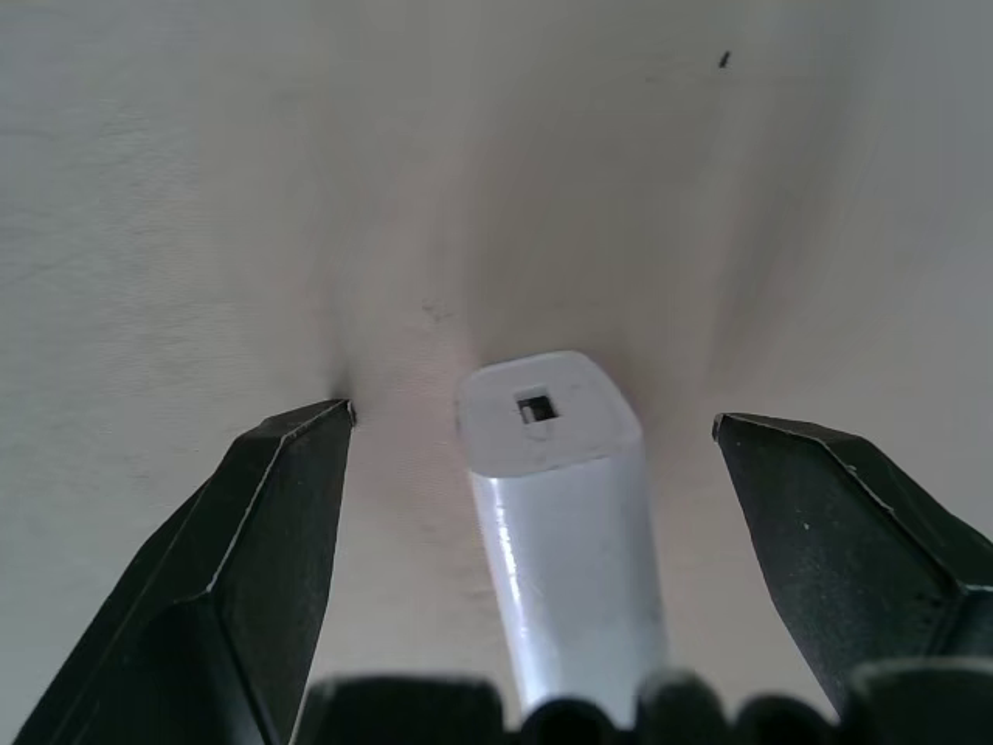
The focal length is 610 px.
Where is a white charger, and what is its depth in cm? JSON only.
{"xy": [550, 433], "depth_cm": 8.4}
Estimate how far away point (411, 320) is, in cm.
10.3
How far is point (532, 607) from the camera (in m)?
0.081
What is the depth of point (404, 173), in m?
0.094
